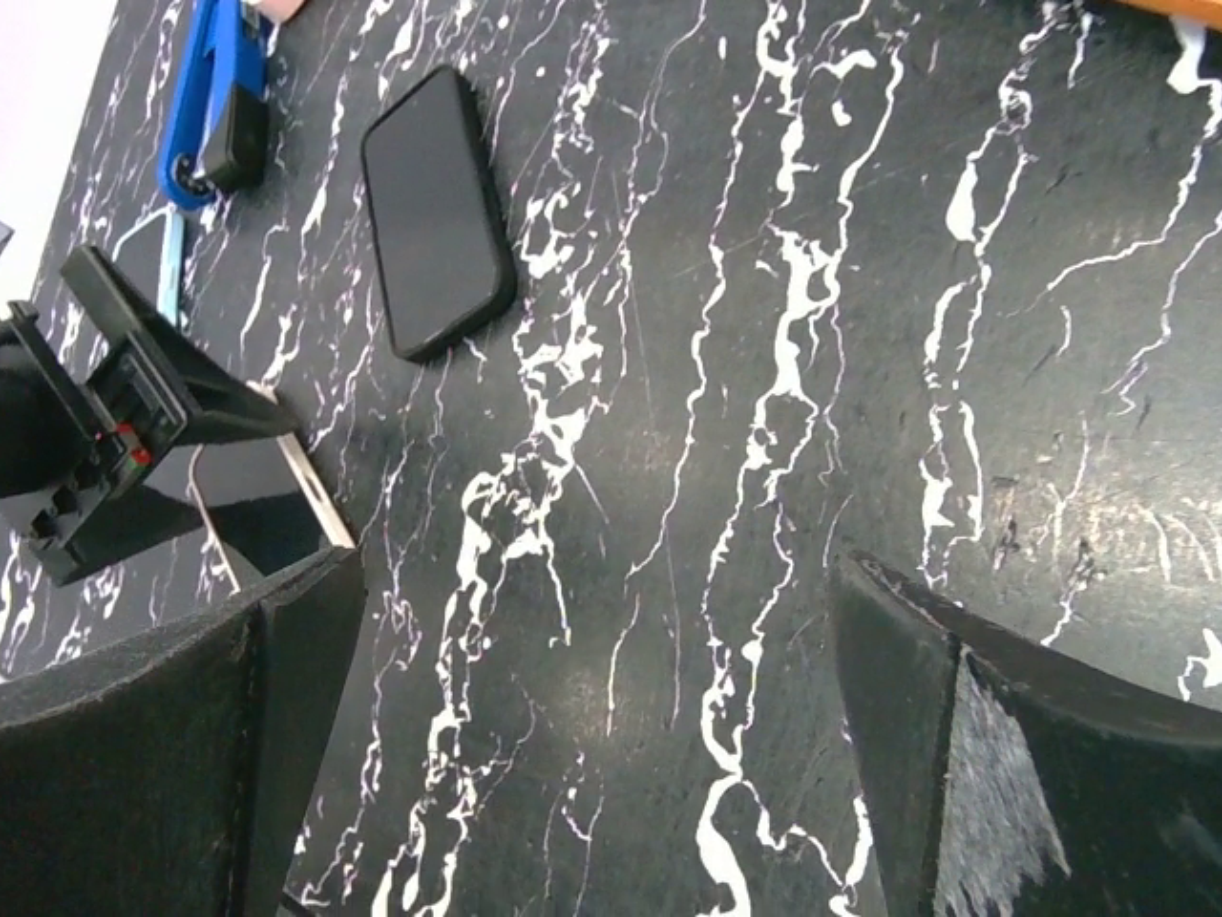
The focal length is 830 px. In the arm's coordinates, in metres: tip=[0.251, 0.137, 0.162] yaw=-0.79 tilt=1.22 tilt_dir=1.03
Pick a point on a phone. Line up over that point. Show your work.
Phone: at (449, 277)
Where the gripper would land: (861, 621)
Offset right in the picture ≈ -0.178 m
Offset up in the picture ≈ 0.168 m
Picture right, in the arm's axes = (cos(yaw), sin(yaw)) = (cos(-0.79), sin(-0.79)) = (0.704, -0.710)
Picture up, in the arm's axes = (-sin(yaw), cos(yaw)) = (0.710, 0.704)
Move = offset right × picture right + offset up × picture up = -0.178 × (0.704, -0.710) + 0.168 × (0.710, 0.704) = (-0.006, 0.245) m
New position = tip + move = (0.251, 0.137) + (-0.006, 0.245) = (0.245, 0.382) m
Distance to move = √((-0.006)² + 0.245²) = 0.245 m
Lined up to begin with (within 0.02 m)? 0.245 ≥ 0.02, so no
